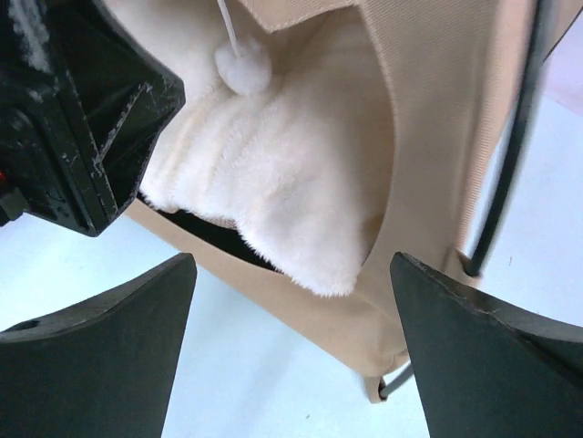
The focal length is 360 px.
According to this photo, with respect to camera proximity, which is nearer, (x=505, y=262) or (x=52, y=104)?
(x=52, y=104)

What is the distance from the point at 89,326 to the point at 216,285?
0.244m

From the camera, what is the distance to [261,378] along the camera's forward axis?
296mm

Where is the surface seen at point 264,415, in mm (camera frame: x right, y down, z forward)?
(-25, 157, 287)

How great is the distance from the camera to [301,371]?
0.301m

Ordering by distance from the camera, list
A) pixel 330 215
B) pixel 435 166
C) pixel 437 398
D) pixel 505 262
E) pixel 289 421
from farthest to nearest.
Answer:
pixel 505 262, pixel 289 421, pixel 330 215, pixel 435 166, pixel 437 398

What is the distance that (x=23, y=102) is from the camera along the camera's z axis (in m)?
0.077

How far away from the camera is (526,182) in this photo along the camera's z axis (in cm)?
39.4

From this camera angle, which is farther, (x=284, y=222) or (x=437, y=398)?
(x=284, y=222)

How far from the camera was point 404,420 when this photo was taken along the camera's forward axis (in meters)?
0.298

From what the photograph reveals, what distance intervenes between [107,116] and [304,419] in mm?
271

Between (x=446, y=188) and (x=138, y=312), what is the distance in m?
0.110

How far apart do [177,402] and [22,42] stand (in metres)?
0.279

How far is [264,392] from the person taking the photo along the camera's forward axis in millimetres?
292

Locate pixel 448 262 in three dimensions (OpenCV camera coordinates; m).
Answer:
(0.061, 0.016, 0.142)

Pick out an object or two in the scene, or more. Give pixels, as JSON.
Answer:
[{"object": "thin black pole", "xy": [515, 137]}]

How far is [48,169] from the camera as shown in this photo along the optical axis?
0.090 meters

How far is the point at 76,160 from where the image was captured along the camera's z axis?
0.090 m
